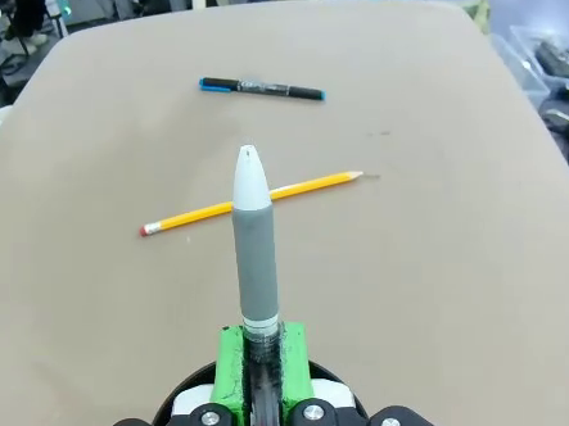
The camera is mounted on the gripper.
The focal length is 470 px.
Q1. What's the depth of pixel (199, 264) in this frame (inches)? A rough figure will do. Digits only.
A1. 13

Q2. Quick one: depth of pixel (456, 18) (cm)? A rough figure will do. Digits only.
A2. 57

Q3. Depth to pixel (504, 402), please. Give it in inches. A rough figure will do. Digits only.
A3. 9

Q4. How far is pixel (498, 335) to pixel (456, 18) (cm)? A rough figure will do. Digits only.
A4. 47

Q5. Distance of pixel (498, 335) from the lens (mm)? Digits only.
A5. 270

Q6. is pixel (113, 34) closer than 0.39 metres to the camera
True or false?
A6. False.

